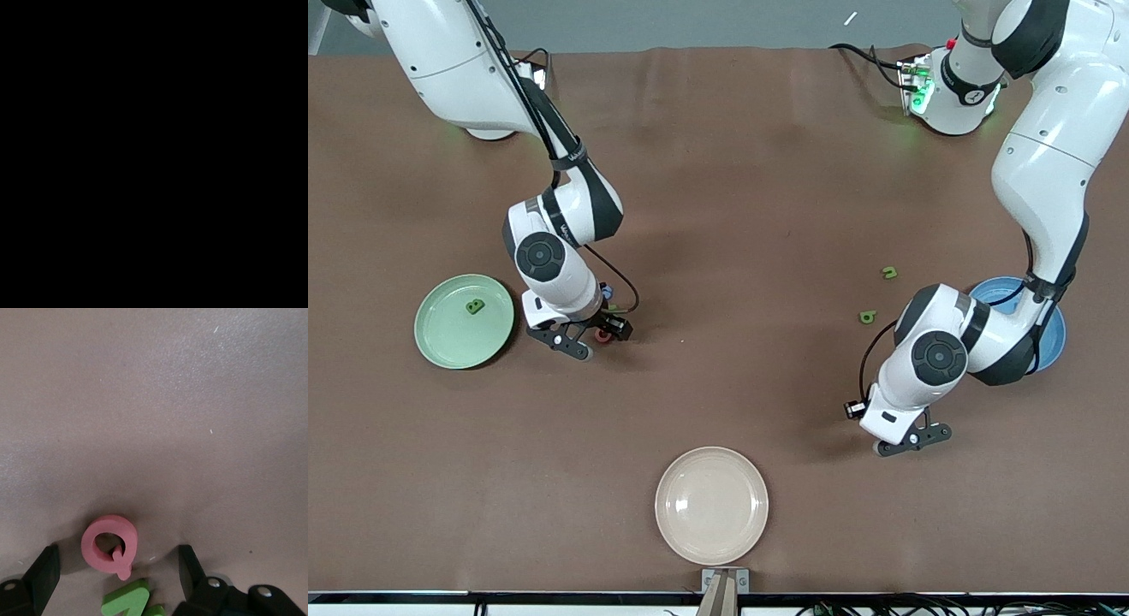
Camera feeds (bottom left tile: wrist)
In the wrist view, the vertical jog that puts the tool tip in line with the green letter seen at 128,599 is 1.9cm down.
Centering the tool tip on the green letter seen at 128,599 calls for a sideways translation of 0.7cm right.
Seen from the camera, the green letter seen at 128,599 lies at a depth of 14.6cm.
